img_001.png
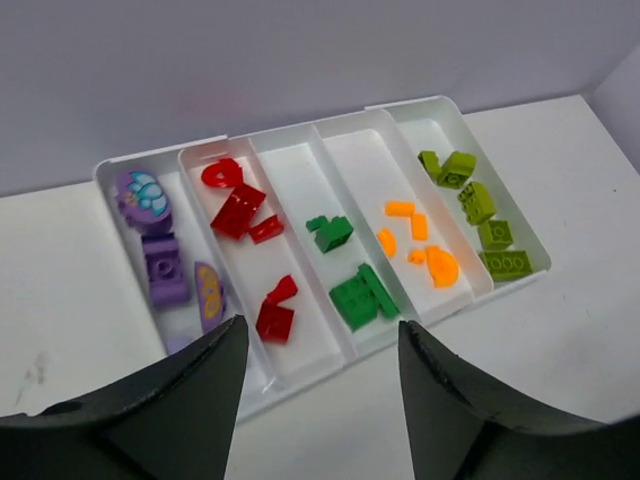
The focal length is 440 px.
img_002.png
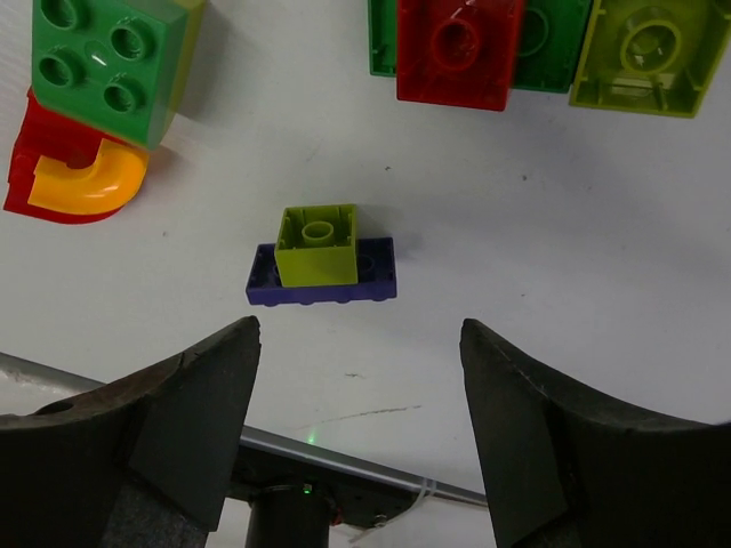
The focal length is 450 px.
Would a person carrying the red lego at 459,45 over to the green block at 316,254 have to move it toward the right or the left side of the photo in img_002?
Left.
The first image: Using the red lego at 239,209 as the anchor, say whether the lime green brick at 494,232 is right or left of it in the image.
Right.
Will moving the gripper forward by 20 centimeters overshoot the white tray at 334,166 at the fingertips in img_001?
No.
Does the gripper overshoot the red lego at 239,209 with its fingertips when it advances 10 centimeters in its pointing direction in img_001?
No.
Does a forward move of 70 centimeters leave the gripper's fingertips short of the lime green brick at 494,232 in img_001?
No.
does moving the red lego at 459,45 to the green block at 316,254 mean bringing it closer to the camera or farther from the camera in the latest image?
Farther.
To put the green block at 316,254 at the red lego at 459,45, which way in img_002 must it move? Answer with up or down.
Up.
